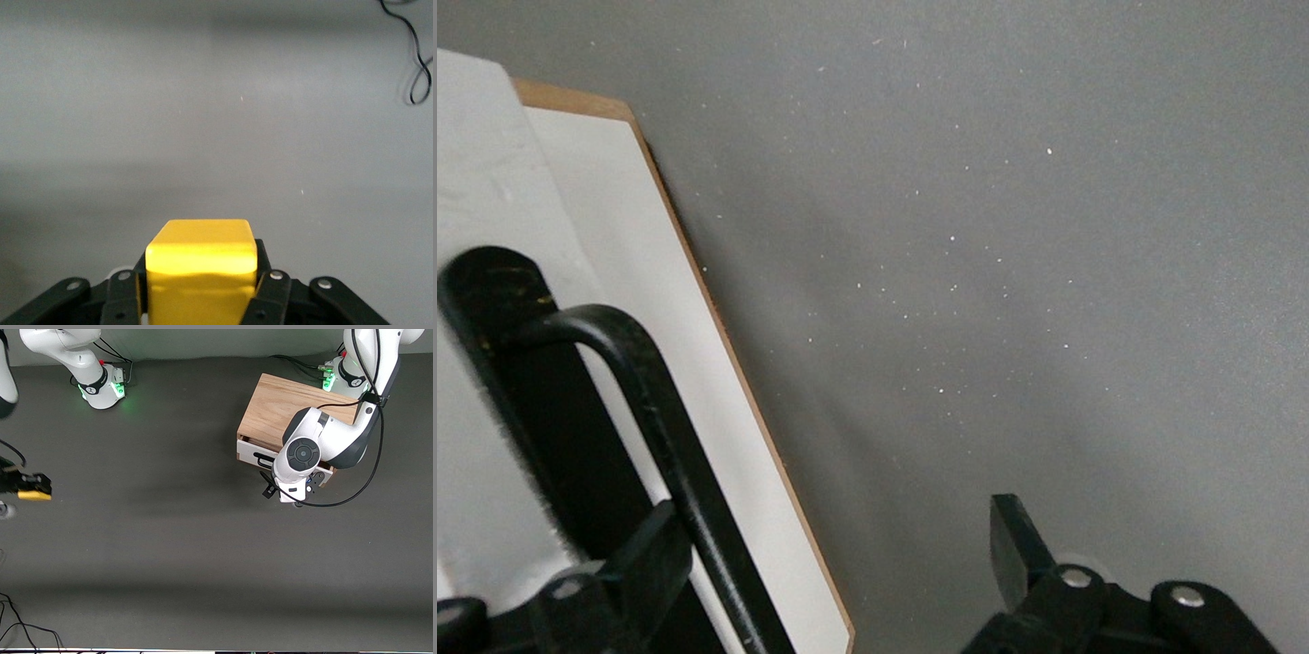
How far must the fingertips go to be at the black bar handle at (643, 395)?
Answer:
0.076 metres
